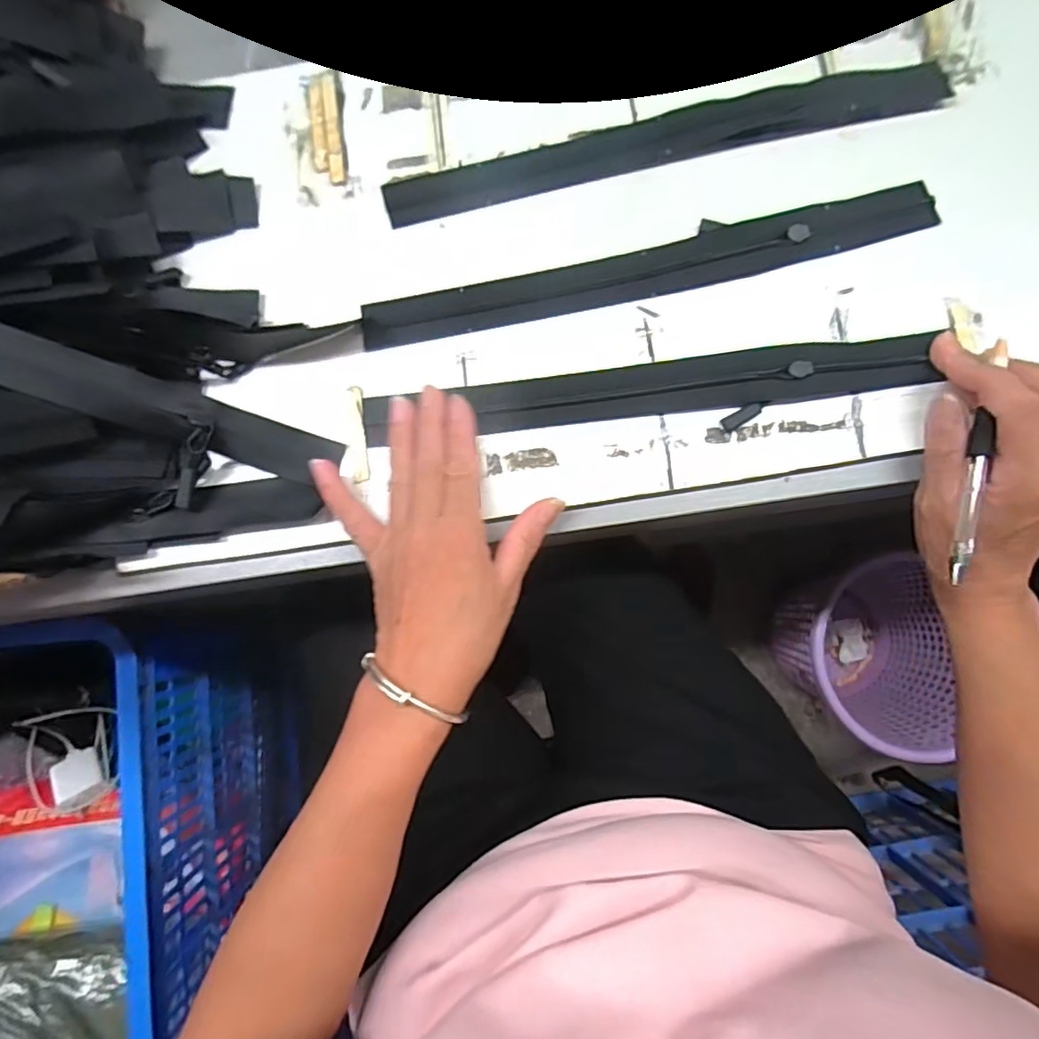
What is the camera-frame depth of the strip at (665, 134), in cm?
35.7
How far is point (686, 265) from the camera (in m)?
0.345
